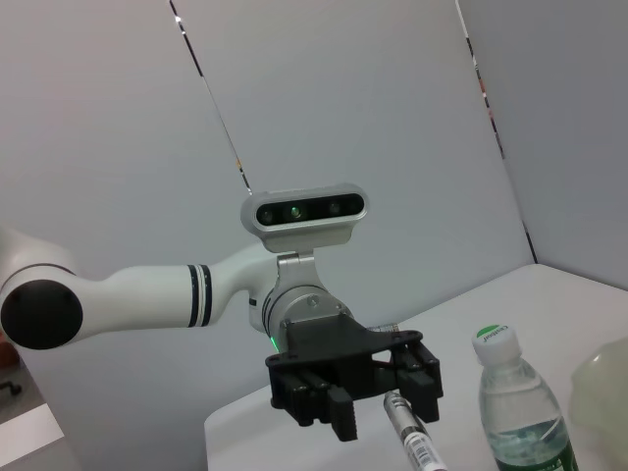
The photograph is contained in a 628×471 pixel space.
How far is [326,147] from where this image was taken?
91.2cm

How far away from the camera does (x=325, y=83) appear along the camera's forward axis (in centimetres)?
89.7

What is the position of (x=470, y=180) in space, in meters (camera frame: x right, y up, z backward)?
(0.243, 0.092, -0.967)

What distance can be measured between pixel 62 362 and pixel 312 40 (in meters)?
0.60

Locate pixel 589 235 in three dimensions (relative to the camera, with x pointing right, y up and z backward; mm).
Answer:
(374, 3, -835)

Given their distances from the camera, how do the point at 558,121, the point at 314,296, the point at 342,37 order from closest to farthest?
the point at 314,296, the point at 558,121, the point at 342,37

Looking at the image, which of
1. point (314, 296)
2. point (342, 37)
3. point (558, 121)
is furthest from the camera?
point (342, 37)

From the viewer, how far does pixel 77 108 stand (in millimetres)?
826

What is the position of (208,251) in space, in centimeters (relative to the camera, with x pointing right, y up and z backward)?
(-16.9, -2.2, -89.6)

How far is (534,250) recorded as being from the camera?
3.285 feet

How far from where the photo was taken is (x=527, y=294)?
90.5 centimetres

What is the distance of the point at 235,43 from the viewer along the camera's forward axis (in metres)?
0.86

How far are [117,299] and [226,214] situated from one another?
390 mm

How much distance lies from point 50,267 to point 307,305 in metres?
0.23

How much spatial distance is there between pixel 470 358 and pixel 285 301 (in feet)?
1.31

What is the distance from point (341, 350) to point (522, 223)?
0.69m

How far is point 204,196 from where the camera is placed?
2.897 feet

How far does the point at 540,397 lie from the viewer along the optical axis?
0.44 metres

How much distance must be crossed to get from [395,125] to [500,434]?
1.896ft

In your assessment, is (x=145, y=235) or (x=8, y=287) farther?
(x=145, y=235)

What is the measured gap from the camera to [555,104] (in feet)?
2.58

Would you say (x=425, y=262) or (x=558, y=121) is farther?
(x=425, y=262)

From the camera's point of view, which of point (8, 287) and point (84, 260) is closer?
point (8, 287)
